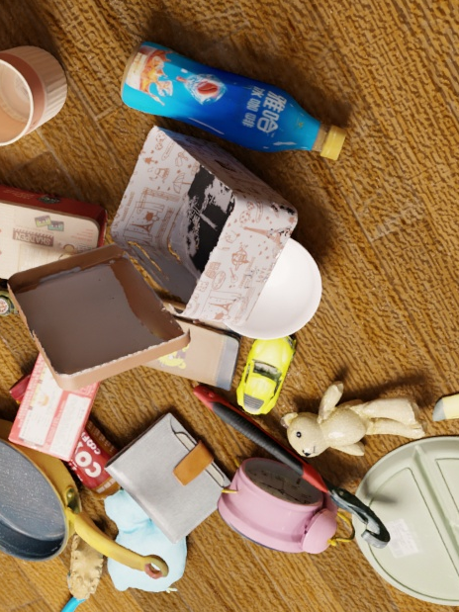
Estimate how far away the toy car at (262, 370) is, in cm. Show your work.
Edges: (285, 336), (255, 415)
Physical size ≈ 9.4 cm
Apparent size = √((285 - 255)² + (415 - 336)²) = 85 px
Focal length ≈ 910 px
Depth = focal length · physical size / apparent size = 910 · 9.4 / 85 = 100.6 cm
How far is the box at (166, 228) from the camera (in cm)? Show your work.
Edges: (256, 175), (57, 386)
Physical size ≈ 27.9 cm
Apparent size = √((256 - 57)² + (386 - 175)²) = 290 px
Depth = focal length · physical size / apparent size = 910 · 27.9 / 290 = 87.5 cm
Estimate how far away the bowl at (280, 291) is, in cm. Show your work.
Edges: (306, 249), (247, 337)
Physical size ≈ 11.0 cm
Apparent size = √((306 - 247)² + (337 - 249)²) = 106 px
Depth = focal length · physical size / apparent size = 910 · 11.0 / 106 = 94.4 cm
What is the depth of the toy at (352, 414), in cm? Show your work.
Edges: (288, 442), (416, 404)
Physical size ≈ 14.5 cm
Apparent size = √((416 - 288)² + (442 - 404)²) = 134 px
Depth = focal length · physical size / apparent size = 910 · 14.5 / 134 = 98.5 cm
